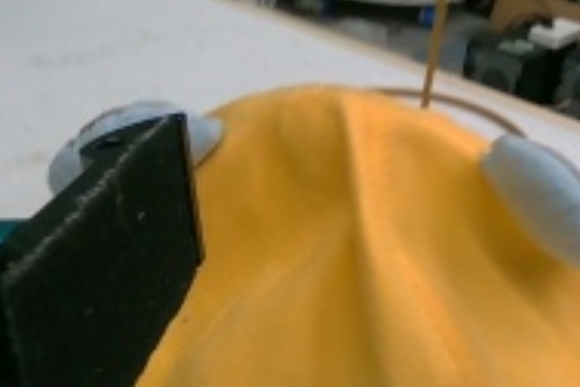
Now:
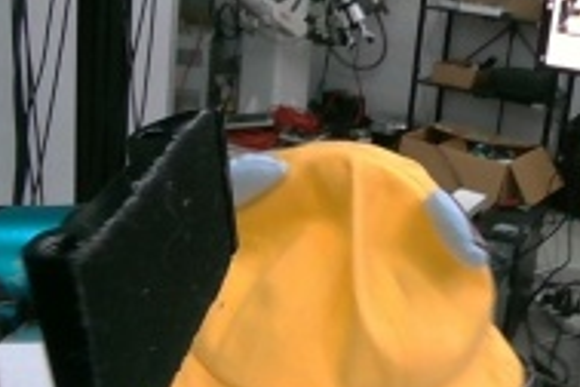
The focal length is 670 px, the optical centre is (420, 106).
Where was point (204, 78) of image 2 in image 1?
out of view
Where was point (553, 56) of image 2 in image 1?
out of view
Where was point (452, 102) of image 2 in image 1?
out of view
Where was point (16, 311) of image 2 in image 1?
on the gripper
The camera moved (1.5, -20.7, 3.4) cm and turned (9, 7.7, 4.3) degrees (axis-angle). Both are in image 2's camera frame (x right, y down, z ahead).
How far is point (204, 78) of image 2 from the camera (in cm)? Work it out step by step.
Same point in image 1: out of view, so can't triangulate
Depth by eye ≈ 303.4 cm
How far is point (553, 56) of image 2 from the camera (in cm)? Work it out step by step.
Same point in image 1: out of view, so can't triangulate
Depth by eye ≈ 176.0 cm
